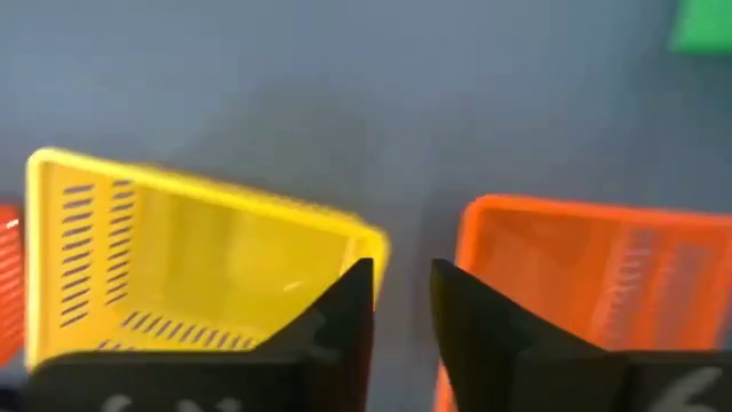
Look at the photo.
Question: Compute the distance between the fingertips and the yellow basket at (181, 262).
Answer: About 0.179 m.

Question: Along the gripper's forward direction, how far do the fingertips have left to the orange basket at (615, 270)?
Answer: About 0.099 m.

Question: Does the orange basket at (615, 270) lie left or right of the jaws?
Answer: Right.

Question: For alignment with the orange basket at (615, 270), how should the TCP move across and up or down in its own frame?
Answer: 0.138 m to the right / 0.055 m down.

